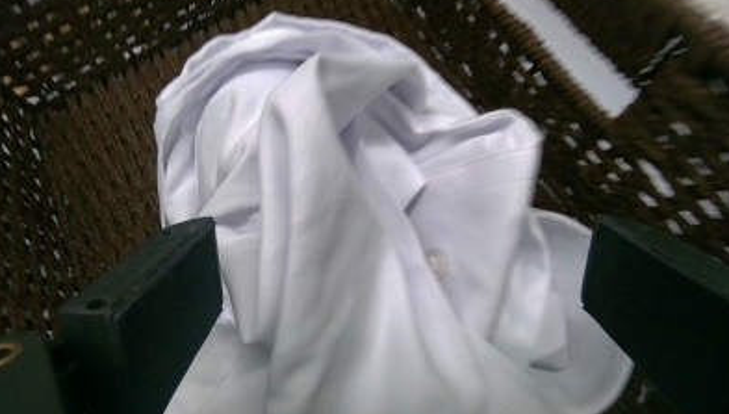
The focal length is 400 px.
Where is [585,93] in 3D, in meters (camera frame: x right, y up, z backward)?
(0.089, 0.045, -0.163)

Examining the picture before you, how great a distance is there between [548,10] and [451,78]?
0.080 m

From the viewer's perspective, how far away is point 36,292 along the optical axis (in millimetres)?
198

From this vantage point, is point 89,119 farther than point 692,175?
Yes

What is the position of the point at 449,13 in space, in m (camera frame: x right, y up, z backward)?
(0.046, 0.105, -0.220)

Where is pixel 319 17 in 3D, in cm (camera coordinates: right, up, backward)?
(-3.0, 12.6, -26.8)

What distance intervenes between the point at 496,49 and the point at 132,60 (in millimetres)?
238

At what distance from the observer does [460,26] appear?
0.216 meters

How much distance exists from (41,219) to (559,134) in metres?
0.283

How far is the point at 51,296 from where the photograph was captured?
8.12 inches

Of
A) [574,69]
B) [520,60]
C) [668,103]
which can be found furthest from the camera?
[574,69]

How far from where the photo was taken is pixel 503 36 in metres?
0.187

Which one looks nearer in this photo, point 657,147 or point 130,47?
point 657,147

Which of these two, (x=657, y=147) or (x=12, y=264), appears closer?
(x=657, y=147)

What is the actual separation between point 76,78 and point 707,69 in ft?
1.083

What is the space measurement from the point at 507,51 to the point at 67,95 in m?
0.282

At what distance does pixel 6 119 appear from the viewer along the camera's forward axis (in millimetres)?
239

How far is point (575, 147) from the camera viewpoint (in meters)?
0.180

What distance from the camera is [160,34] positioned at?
0.881 ft

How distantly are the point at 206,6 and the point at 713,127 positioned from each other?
0.280 metres

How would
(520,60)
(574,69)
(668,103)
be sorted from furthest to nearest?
(574,69) > (520,60) > (668,103)

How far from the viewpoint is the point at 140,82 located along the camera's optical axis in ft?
0.884

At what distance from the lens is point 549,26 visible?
9.81 inches
